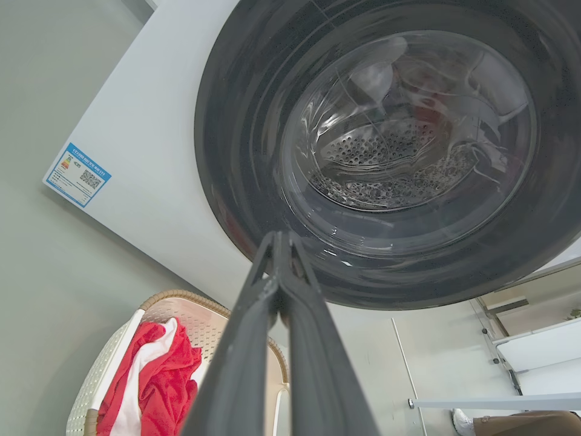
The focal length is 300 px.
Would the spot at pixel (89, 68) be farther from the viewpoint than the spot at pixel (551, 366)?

No

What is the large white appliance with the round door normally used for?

Washing clothes

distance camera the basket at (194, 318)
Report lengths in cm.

It's roughly 45.8 centimetres from the lens.

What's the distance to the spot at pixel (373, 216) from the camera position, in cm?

46.8 centimetres.

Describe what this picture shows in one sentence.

A gripper is in front of a white front-loading washing machine with a dark round door, beside a laundry basket holding red and white fabric.

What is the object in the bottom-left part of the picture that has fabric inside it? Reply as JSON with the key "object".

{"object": "laundry basket"}

